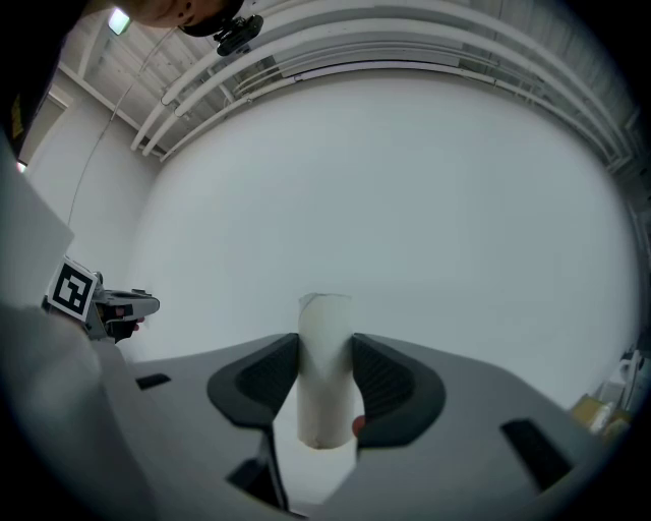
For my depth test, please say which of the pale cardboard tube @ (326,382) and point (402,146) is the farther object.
Point (402,146)
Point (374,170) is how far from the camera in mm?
407 millimetres
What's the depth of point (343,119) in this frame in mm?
498 millimetres
